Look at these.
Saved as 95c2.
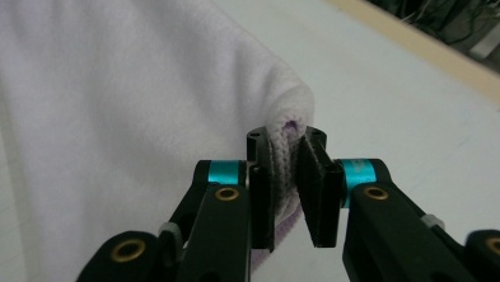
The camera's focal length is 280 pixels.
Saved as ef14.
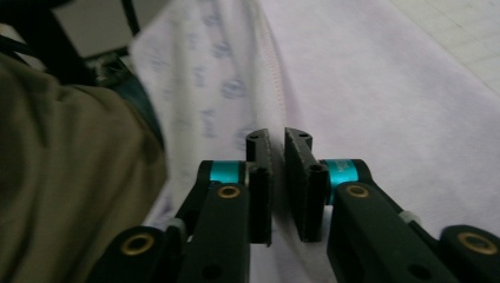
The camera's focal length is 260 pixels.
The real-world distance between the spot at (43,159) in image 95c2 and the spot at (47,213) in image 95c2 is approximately 4.5 cm.
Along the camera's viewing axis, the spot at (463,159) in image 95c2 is 21.1 cm out.
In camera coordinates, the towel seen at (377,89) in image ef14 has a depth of 17.8 cm.
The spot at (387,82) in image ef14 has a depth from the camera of 18.0 cm.
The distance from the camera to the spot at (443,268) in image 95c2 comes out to 4.7 cm.
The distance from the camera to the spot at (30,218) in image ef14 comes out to 20.2 cm.
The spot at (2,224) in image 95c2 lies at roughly 18.4 cm from the camera.
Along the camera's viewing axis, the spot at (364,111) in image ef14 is 17.0 cm out.
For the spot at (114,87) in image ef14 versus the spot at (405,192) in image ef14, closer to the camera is the spot at (405,192) in image ef14.
